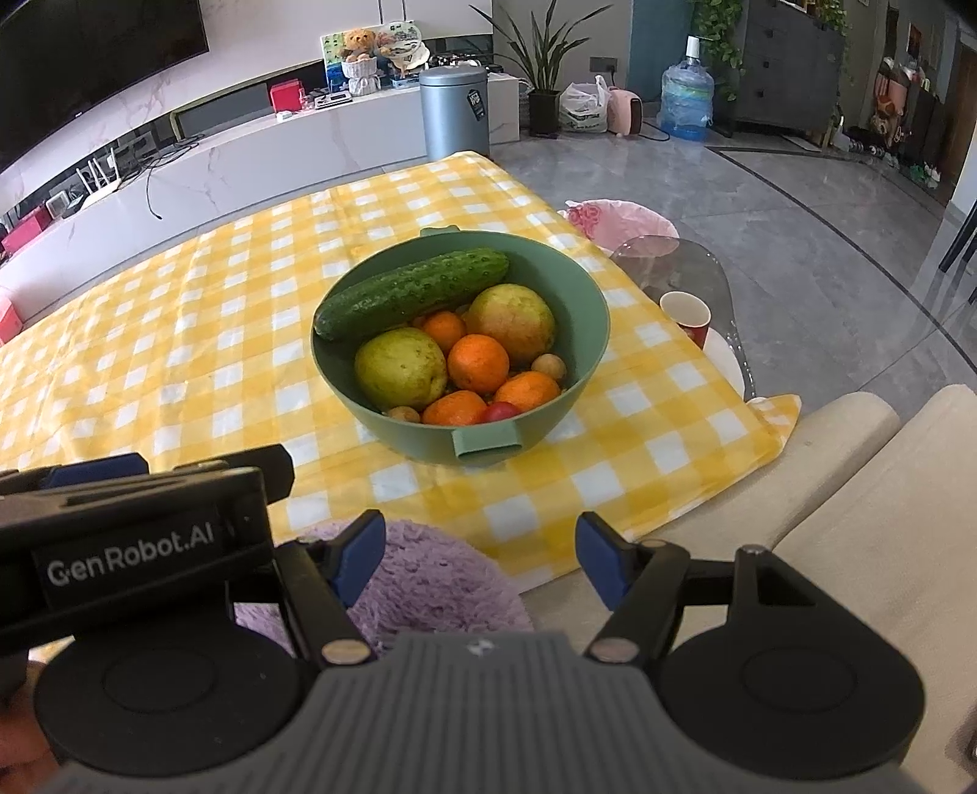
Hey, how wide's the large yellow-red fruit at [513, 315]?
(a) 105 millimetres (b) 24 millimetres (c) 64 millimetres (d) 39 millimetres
c
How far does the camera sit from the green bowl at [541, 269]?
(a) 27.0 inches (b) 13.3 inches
b
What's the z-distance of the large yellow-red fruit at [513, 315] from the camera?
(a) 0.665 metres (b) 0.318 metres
b
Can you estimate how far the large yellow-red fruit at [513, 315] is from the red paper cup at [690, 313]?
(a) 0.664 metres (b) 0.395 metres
b
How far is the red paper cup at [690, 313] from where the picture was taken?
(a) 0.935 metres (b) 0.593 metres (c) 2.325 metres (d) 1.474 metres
b
